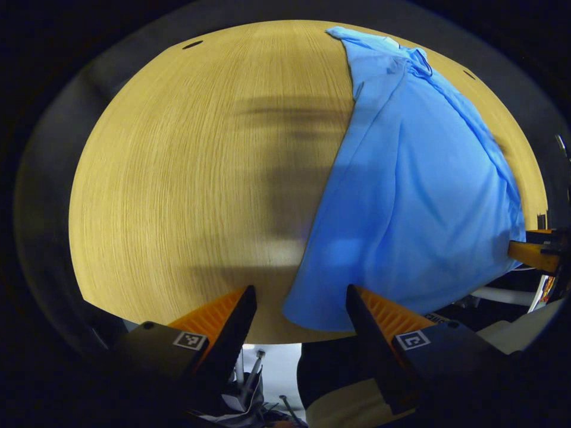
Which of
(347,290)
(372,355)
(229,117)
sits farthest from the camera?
(229,117)

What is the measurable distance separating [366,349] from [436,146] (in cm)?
22.5

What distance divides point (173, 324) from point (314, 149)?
0.184 meters

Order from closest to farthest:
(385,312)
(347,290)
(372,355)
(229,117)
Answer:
(372,355) < (385,312) < (347,290) < (229,117)

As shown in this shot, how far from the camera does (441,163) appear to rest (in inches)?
5.76

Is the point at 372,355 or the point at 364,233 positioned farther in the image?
the point at 364,233

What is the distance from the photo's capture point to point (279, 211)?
15.3 centimetres

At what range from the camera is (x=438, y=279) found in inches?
5.25

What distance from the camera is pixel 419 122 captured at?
5.96 inches

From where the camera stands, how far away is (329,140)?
15.8 cm

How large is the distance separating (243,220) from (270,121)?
0.353 feet

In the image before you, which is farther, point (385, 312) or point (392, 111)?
point (392, 111)

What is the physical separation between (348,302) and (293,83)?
0.256 meters

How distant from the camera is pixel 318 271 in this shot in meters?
0.143

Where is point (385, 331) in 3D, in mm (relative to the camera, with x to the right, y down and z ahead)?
(52, 72, 73)

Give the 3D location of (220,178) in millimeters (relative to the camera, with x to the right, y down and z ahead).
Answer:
(-56, -35, 156)

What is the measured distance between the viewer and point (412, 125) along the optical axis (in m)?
0.151

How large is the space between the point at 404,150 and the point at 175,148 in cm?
22.8

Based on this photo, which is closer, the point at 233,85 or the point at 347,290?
the point at 347,290

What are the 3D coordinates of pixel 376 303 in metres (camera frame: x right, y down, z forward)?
(0.061, 0.070, 0.107)

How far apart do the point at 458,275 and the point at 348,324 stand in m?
0.136

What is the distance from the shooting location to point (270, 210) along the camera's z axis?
0.153m

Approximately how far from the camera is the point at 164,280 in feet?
0.488
